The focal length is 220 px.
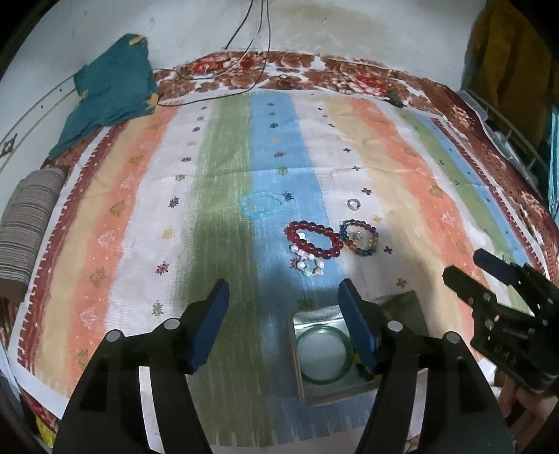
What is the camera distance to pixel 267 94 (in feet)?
1.876

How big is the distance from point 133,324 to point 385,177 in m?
0.489

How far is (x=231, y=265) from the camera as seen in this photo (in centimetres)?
27.1

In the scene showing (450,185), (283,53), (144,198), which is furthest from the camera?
(283,53)

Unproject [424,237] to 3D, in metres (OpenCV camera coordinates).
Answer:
(0.247, 0.012, 0.318)

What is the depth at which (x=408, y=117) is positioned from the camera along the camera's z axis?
595 millimetres

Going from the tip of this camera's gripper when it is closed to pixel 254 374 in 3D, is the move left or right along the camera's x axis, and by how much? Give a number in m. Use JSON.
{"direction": "left", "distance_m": 0.031}

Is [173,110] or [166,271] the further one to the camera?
[173,110]

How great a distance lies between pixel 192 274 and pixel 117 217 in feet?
0.653

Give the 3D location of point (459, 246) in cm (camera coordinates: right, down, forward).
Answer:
(34.3, 3.0, 31.3)

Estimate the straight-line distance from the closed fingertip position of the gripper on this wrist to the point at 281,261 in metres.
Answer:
0.151

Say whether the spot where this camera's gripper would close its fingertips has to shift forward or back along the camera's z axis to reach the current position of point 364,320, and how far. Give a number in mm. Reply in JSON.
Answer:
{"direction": "back", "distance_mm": 49}

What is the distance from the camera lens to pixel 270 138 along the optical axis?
17.12 inches

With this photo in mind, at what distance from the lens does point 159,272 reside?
0.829 ft

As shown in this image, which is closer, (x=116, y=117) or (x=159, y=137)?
(x=159, y=137)

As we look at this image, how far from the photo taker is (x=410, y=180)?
0.392 meters

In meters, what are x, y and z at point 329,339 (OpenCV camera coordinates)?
(0.054, 0.127, 0.224)

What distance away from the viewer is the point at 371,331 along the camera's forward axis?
0.074m

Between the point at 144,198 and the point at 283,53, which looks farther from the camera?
the point at 283,53

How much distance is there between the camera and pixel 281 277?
269mm

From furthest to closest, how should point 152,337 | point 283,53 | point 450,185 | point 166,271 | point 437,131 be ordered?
1. point 283,53
2. point 437,131
3. point 450,185
4. point 166,271
5. point 152,337

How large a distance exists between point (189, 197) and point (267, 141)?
20.9 cm

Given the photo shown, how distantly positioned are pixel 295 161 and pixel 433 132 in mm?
593

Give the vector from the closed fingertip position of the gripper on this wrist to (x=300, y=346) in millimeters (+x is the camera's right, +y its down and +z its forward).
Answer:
(19, 97, 88)

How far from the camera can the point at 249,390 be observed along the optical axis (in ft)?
0.600

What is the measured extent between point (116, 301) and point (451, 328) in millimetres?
485

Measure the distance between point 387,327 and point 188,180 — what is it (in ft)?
1.223
